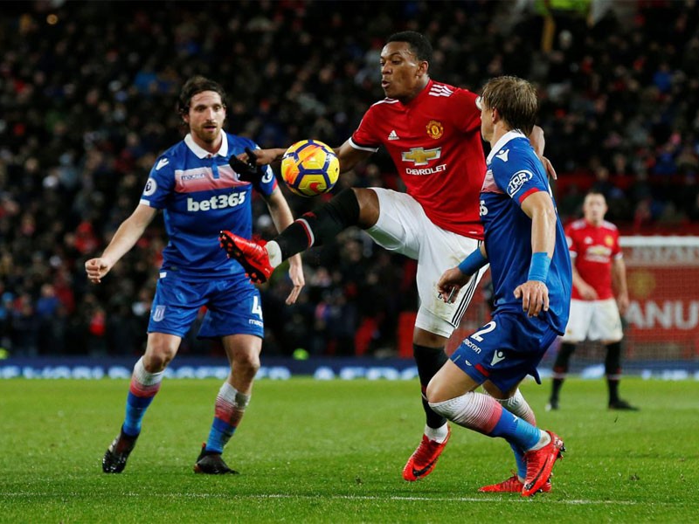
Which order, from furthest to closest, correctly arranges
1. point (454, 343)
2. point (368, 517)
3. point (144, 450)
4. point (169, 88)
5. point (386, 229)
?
point (169, 88) > point (454, 343) > point (144, 450) > point (386, 229) > point (368, 517)

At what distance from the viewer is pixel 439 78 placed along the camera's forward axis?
47583 millimetres

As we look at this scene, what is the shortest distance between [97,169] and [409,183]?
32.5 m

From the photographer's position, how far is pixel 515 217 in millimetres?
12502

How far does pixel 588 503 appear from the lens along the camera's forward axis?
12.2 m

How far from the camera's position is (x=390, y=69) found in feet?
48.8

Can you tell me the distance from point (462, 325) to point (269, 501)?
2813 cm

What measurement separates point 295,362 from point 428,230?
26.4 metres

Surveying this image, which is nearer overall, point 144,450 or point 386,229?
point 386,229

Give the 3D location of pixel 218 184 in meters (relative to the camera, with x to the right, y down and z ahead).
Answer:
(-0.92, -0.54, 16.35)

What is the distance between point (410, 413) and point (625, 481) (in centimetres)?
1222

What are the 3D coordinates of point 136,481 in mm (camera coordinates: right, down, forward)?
(-1336, 1380, 14751)

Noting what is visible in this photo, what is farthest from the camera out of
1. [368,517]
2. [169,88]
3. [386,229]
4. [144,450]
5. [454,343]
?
[169,88]

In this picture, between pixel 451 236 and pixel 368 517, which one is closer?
pixel 368 517

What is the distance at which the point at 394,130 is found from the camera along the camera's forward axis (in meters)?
15.1

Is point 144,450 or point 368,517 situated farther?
point 144,450

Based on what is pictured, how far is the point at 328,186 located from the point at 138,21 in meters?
43.3

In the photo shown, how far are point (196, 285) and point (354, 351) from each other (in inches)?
1003

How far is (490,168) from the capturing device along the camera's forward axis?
12581mm

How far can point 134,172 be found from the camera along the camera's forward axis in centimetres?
4718

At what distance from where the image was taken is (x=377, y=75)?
167 ft

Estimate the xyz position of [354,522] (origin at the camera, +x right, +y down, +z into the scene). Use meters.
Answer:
(0.02, 1.23, 11.07)

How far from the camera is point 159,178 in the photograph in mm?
16165
